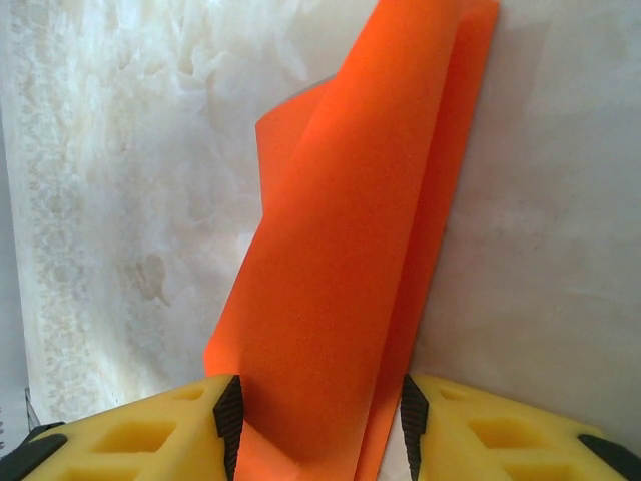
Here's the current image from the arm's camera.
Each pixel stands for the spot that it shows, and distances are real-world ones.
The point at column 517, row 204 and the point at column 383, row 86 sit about 4 cm from each other.
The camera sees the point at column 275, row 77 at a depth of 12 cm.
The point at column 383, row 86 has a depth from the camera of 8 cm.
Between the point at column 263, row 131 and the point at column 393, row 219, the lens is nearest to the point at column 393, row 219.
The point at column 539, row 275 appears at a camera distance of 7 cm.
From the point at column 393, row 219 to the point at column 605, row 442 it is 5 cm.
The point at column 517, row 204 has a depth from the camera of 8 cm.
